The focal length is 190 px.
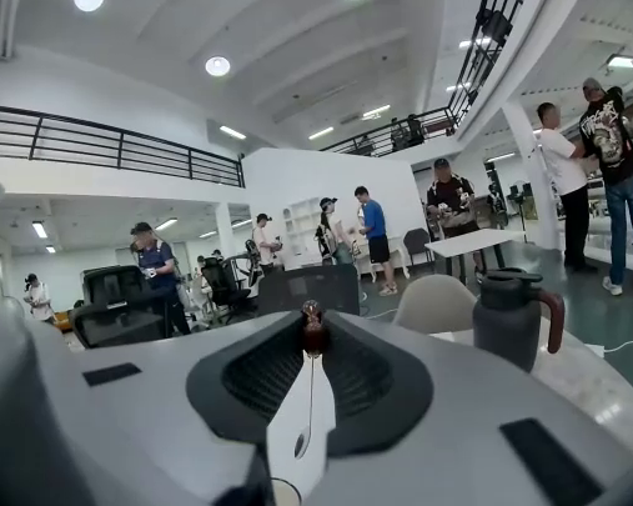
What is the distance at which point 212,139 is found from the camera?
3818mm

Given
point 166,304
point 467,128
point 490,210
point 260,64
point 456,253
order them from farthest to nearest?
point 490,210, point 260,64, point 467,128, point 456,253, point 166,304

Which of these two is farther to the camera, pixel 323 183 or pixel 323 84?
pixel 323 84

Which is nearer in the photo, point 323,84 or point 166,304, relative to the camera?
point 166,304

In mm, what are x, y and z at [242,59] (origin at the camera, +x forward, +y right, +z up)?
(2865, -1759, 4428)

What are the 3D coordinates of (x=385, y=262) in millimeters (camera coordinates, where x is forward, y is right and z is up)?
(2646, 986, -157)

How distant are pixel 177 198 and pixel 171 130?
5.352 ft

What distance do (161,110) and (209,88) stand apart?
1.410 metres

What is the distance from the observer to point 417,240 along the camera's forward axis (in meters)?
2.818

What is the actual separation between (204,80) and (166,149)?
2.225 metres

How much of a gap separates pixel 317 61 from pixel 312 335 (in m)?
5.789

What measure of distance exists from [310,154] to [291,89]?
2.740 m

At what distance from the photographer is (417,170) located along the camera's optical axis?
3956mm

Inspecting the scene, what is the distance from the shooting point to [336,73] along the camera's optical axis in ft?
12.233

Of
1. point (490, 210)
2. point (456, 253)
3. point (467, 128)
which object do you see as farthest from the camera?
point (490, 210)

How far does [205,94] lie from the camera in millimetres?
3220

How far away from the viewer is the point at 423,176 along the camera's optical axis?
3948mm

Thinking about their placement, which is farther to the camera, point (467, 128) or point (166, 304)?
point (467, 128)

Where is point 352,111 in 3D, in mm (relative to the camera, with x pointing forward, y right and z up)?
(5291, 1255, 4768)

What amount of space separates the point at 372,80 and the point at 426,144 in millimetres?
2792

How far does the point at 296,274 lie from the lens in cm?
74.0

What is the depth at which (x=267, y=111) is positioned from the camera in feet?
15.816

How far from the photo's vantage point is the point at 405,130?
375.1 centimetres
